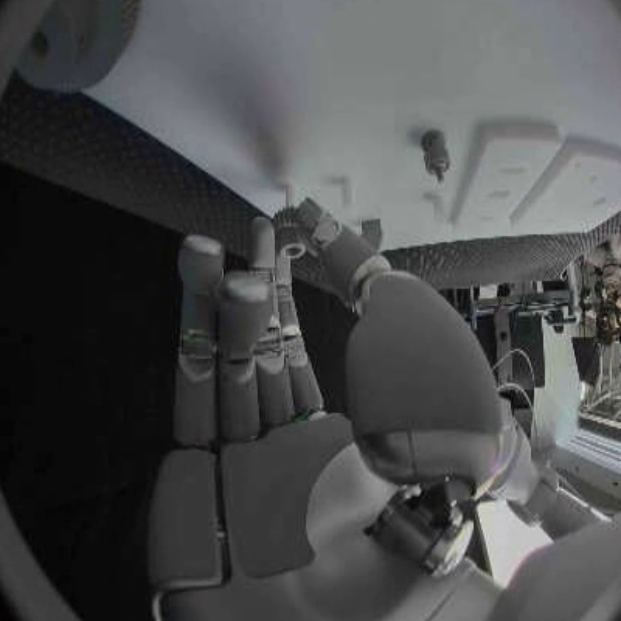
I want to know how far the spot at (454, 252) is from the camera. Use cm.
25.3
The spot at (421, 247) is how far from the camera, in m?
0.244
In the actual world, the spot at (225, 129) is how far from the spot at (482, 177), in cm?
15.3
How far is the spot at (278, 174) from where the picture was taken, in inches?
4.9
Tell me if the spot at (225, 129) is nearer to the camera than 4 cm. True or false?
false
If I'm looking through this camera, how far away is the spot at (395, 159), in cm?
10.5
